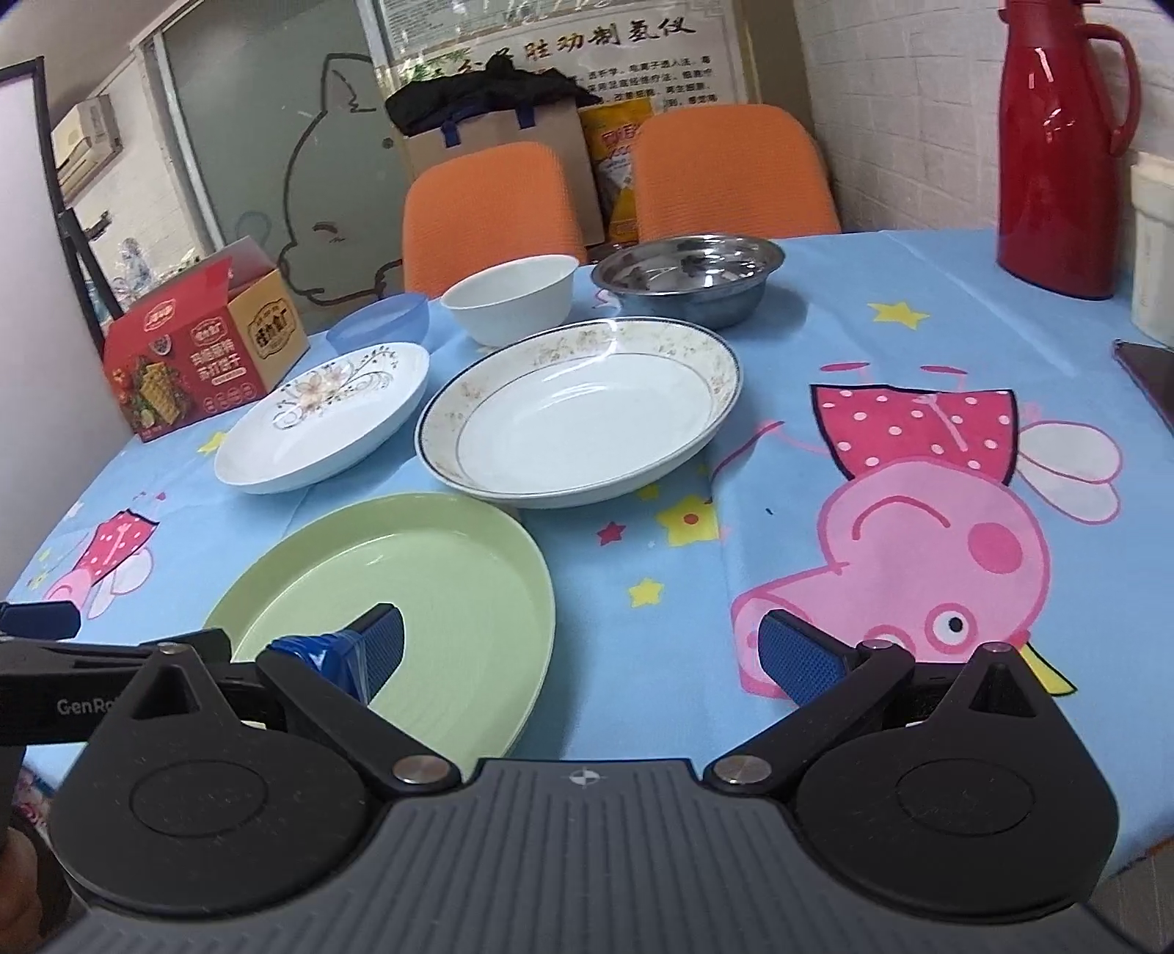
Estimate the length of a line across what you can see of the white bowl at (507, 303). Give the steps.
Real size ≈ 9.2 cm
Opposite edges: (458, 321), (572, 279)
Size in pixels = √((572 − 458)² + (321 − 279)²) = 121 px
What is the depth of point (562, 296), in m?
0.40
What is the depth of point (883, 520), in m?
0.20
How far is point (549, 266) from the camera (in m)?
0.45
